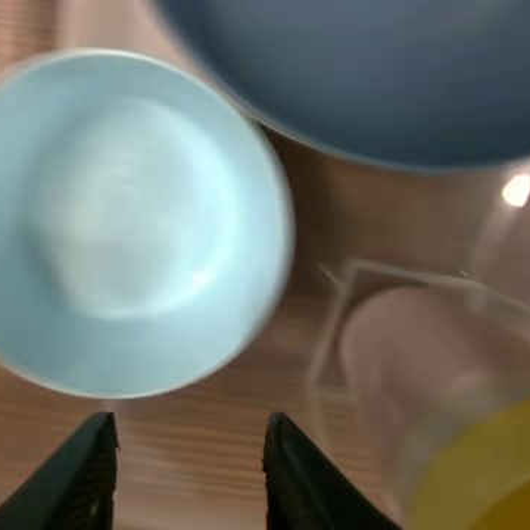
### Cutting the print down the middle and keeping only the right piece, would you still have most of the light blue bowl near 109,221?
No

### Which direction, left or right, do you sweep the yellow cup near 524,451 to get it farther from the gripper, as the camera sees it?
Right

### If this picture were projected onto a screen, which side would the large blue bowl near 414,75 be on for the audience in front: right or left?
Right

